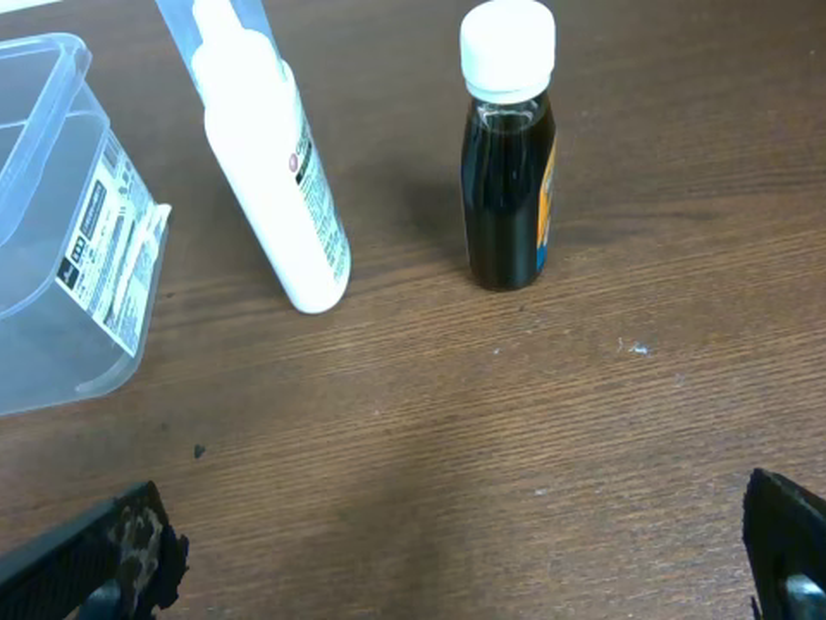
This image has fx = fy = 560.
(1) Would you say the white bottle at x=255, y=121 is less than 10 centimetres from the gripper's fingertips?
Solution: nope
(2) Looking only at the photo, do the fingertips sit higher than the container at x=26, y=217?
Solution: nope
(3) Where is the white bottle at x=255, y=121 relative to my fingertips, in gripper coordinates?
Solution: left 5.8 centimetres, up 5.1 centimetres and forward 11.9 centimetres
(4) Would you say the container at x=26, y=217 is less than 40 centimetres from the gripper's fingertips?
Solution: yep
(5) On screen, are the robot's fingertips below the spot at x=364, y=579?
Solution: nope
